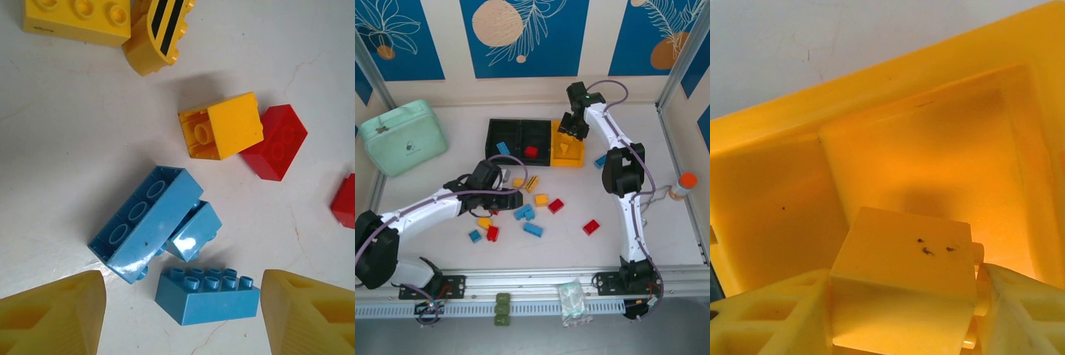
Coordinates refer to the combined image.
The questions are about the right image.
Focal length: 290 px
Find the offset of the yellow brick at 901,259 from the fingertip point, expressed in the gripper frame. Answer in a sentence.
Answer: The move is 2mm to the left, 13mm up and 4mm back.
